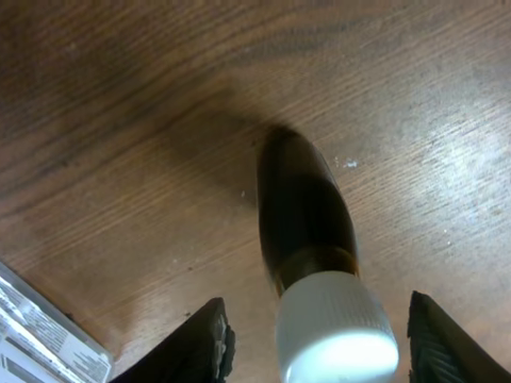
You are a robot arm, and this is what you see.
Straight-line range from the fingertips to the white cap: 2.0 cm.
